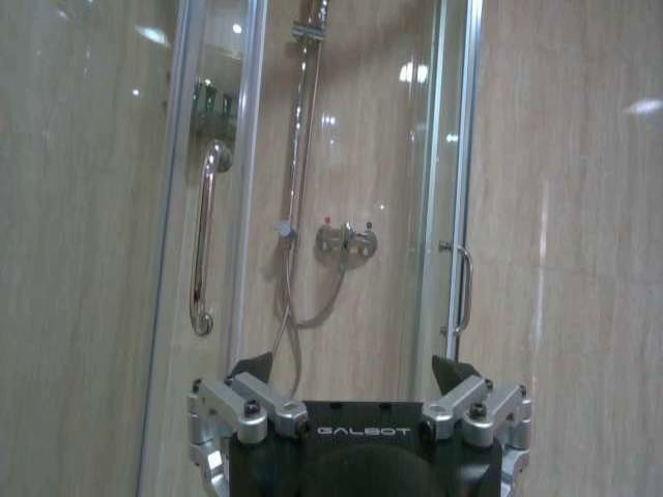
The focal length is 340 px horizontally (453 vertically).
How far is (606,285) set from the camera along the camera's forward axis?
1.143 metres

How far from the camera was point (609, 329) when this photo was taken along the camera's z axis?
3.703 ft

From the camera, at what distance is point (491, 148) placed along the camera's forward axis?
1180 millimetres

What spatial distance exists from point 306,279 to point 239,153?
0.746 meters

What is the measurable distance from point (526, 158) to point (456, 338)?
0.708 metres

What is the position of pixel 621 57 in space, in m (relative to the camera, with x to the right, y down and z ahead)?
(0.995, -0.512, 1.193)

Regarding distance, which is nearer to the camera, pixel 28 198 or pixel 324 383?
pixel 28 198

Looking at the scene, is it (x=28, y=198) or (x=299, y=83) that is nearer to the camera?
(x=28, y=198)

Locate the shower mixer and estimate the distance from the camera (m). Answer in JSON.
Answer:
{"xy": [346, 241], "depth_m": 1.125}

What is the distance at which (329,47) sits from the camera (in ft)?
3.874

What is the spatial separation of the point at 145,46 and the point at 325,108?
0.555m

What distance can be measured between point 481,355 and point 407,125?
0.635 metres

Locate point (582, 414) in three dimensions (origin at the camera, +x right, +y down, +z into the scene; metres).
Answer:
(0.799, 0.405, 1.101)

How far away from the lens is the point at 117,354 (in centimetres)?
81.1

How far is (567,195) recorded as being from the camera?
1.168m

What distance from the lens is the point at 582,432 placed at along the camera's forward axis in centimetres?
109.6

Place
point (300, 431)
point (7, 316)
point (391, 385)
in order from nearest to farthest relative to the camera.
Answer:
point (300, 431) < point (7, 316) < point (391, 385)

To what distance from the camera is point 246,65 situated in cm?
39.7
